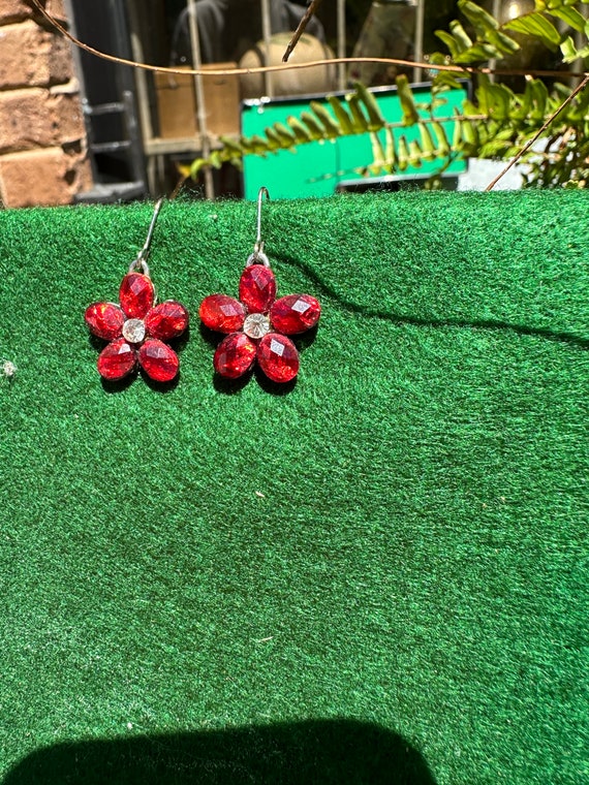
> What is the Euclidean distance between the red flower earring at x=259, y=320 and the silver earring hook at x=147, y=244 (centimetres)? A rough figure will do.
3 centimeters.
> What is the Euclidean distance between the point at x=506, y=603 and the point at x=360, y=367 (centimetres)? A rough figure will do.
7 centimeters.
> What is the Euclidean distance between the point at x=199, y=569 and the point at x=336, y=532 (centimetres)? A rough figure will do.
4 centimeters.
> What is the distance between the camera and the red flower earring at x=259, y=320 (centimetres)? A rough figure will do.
20 centimeters.
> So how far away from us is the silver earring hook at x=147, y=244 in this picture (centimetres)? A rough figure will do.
21 centimeters.
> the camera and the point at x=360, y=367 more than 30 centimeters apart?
No.
